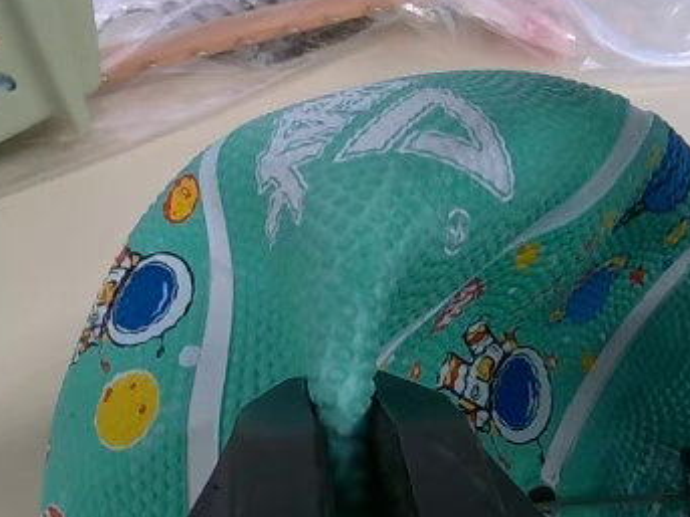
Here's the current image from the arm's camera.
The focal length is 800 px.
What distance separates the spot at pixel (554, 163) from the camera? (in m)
Approximately 0.131m.
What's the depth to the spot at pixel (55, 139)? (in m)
Approximately 0.386m.
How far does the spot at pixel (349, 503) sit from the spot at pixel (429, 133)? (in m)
Approximately 0.060m.
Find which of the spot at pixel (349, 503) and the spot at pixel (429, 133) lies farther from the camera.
The spot at pixel (429, 133).
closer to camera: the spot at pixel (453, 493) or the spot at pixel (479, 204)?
The spot at pixel (453, 493).
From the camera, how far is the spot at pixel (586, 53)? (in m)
Approximately 0.513m.
